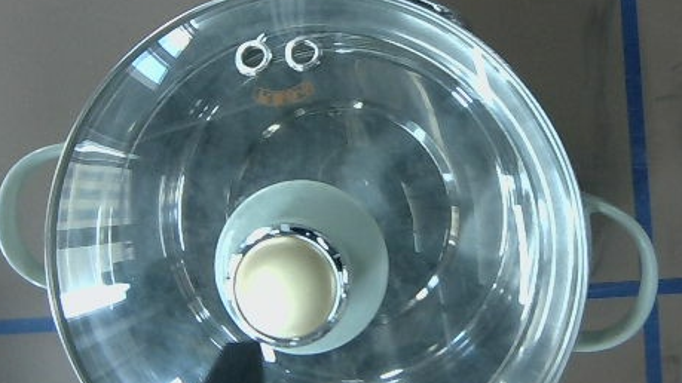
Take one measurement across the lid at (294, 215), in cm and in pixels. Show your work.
Real span ≈ 23.8 cm
Edge pixels: (49, 215), (583, 215)
Span in the image = 583 - 49 = 534 px
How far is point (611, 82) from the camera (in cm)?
43.4
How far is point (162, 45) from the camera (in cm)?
30.8
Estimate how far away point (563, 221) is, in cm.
30.8
